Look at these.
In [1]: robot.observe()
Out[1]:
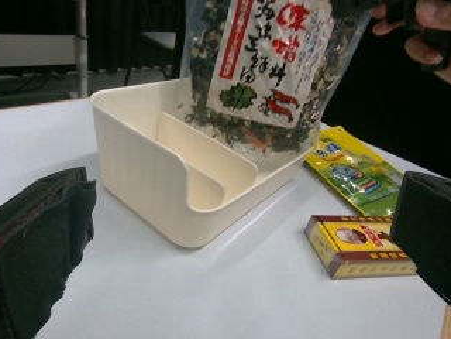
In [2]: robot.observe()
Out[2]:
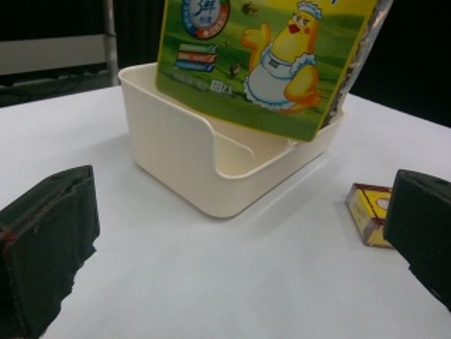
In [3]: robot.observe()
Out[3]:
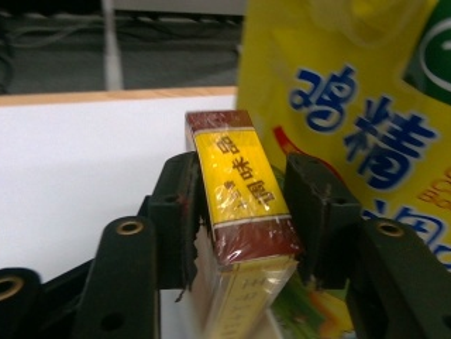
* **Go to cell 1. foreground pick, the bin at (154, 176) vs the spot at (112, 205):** the bin at (154, 176)
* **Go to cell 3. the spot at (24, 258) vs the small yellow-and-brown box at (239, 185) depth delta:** 100 millimeters
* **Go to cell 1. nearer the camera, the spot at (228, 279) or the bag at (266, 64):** the spot at (228, 279)
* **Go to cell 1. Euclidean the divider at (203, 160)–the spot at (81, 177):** 235 millimeters
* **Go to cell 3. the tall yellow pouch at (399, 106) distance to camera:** 77 millimeters
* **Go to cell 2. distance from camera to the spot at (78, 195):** 74 millimeters
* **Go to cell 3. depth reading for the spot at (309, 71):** 97 millimeters
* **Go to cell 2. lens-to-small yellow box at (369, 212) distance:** 260 millimeters
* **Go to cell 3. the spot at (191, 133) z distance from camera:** 102 millimeters
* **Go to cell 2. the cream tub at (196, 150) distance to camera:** 222 millimeters
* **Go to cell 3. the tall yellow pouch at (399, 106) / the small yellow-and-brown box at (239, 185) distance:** 45 millimeters
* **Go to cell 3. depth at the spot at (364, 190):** 90 millimeters
